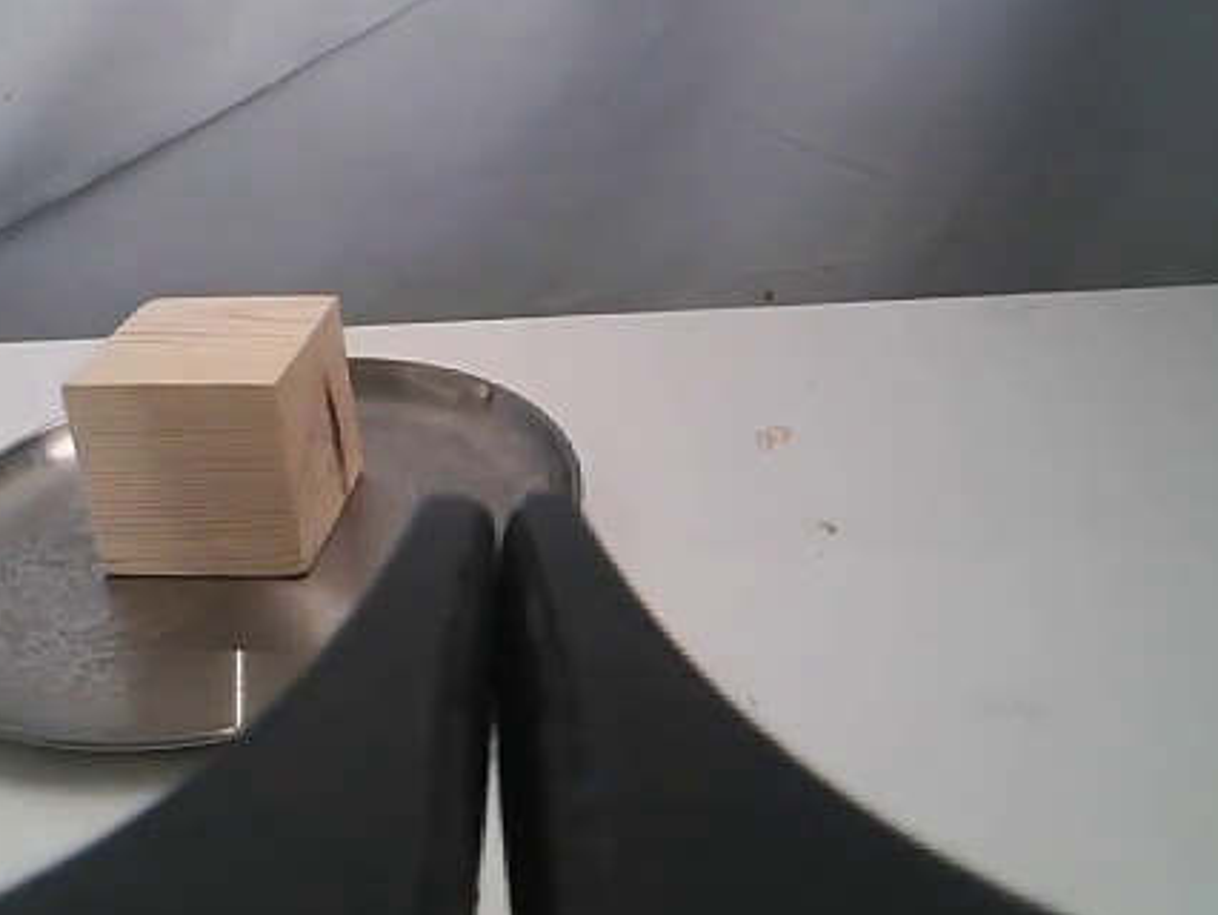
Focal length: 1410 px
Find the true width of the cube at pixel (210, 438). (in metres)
The true width of the cube at pixel (210, 438) is 0.112 metres.
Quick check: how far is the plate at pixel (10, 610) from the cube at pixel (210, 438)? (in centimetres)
The distance from the plate at pixel (10, 610) to the cube at pixel (210, 438) is 9.8 centimetres.
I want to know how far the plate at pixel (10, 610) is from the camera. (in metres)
From the viewpoint of this photo, the plate at pixel (10, 610) is 0.507 metres away.
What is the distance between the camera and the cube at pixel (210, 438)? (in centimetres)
The distance from the camera to the cube at pixel (210, 438) is 49.1 centimetres.
